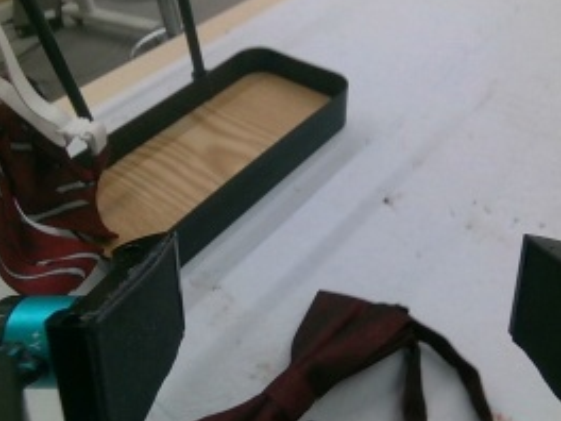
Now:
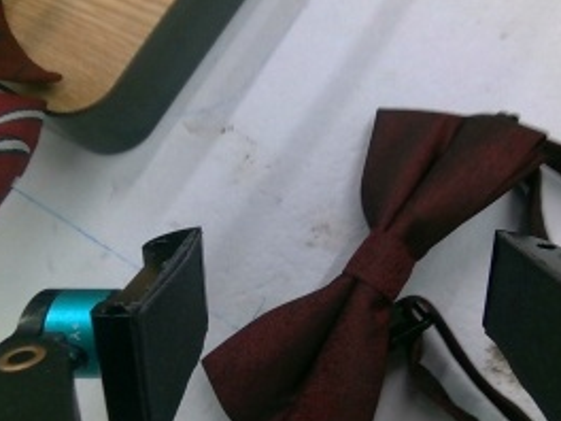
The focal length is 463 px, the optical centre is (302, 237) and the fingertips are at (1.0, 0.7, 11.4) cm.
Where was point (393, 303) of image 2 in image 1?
out of view
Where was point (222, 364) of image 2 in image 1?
out of view
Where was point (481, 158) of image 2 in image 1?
[369, 329]
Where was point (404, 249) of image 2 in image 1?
[304, 383]
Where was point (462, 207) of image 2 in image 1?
[350, 360]
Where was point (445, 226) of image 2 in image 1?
[339, 373]
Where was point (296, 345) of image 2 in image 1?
out of view
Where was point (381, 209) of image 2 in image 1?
[298, 354]
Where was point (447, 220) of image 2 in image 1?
[340, 368]
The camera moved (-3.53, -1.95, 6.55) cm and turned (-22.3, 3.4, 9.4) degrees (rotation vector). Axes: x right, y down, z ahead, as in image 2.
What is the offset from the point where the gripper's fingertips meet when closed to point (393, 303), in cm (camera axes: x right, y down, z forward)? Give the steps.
Match in image 1: out of view, so can't triangulate
Depth ≈ 13.1 cm
Right of the camera = (x − centre x) × depth ÷ focal length = (393 − 302) × 13.1 ÷ 463 = 2.6 cm
Down from the camera = (y − centre y) × depth ÷ focal length = (303 − 237) × 13.1 ÷ 463 = 1.9 cm
Offset = (right, down, depth) − fingertips = (2.6, 1.9, 13.1) − (1.0, 0.7, 11.4) = (1.6, 1.2, 1.7) cm
Would the fingertips close on that exact spot? maybe
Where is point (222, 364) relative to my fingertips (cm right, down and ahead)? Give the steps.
Match in image 1: out of view, so can't triangulate
Depth ≈ 13.7 cm
Right of the camera = (x − centre x) × depth ÷ focal length = (222 − 302) × 13.7 ÷ 463 = -2.4 cm
Down from the camera = (y − centre y) × depth ÷ focal length = (364 − 237) × 13.7 ÷ 463 = 3.8 cm
Offset = (right, down, depth) − fingertips = (-2.4, 3.8, 13.7) − (1.0, 0.7, 11.4) = (-3.4, 3.1, 2.3) cm
Would the fingertips close on that exact spot? no
